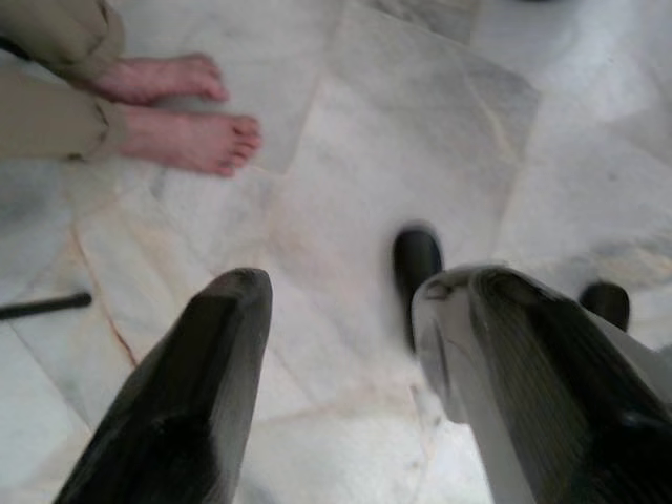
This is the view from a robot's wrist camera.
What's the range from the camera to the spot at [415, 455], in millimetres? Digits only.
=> 633
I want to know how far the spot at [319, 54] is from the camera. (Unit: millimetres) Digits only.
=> 649
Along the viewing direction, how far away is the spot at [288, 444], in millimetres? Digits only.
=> 651
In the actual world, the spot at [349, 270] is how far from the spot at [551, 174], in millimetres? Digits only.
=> 328
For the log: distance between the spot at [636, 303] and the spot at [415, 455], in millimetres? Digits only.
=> 390
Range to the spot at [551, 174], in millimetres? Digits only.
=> 616
